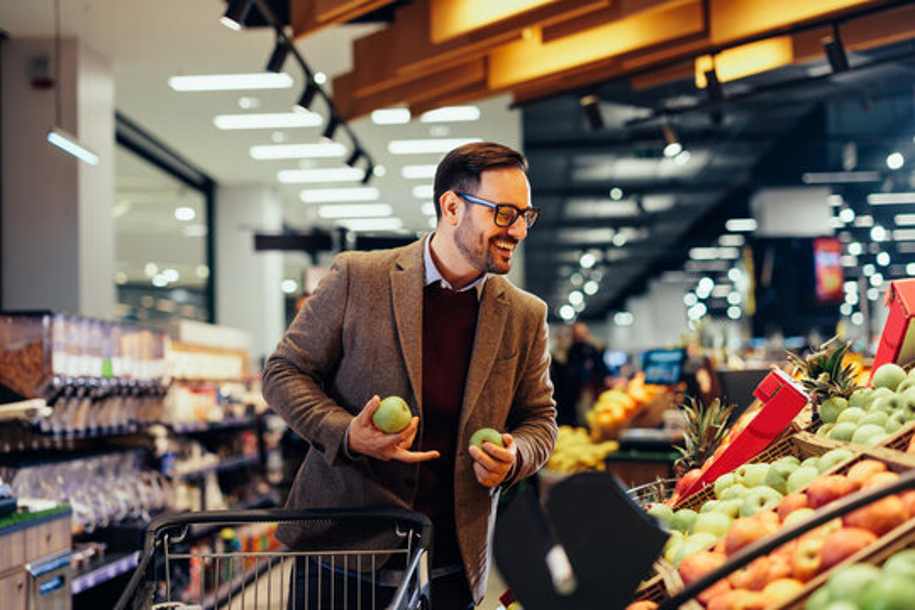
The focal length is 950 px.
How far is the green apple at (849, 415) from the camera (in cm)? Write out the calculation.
Endpoints: (838, 414), (865, 415)
Physical size ≈ 6.5 cm
Size in the image = sqrt((865 - 838)^2 + (415 - 414)^2) = 27 px
Distance from the camera = focal length * physical size / size in the image = 950 * 6.5 / 27 = 228.7 cm
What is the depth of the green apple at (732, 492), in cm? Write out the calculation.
Endpoints: (717, 499), (746, 488)
Physical size ≈ 7.2 cm
Size in the image = sqrt((746 - 717)^2 + (499 - 488)^2) = 31 px
Distance from the camera = focal length * physical size / size in the image = 950 * 7.2 / 31 = 220.6 cm
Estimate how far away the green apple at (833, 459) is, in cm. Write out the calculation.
Endpoints: (818, 470), (852, 451)
Physical size ≈ 8.0 cm
Size in the image = sqrt((852 - 818)^2 + (470 - 451)^2) = 39 px
Distance from the camera = focal length * physical size / size in the image = 950 * 8.0 / 39 = 194.9 cm
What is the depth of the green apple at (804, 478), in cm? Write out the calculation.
Endpoints: (787, 493), (816, 467)
Physical size ≈ 8.3 cm
Size in the image = sqrt((816 - 787)^2 + (493 - 467)^2) = 39 px
Distance from the camera = focal length * physical size / size in the image = 950 * 8.3 / 39 = 202.2 cm
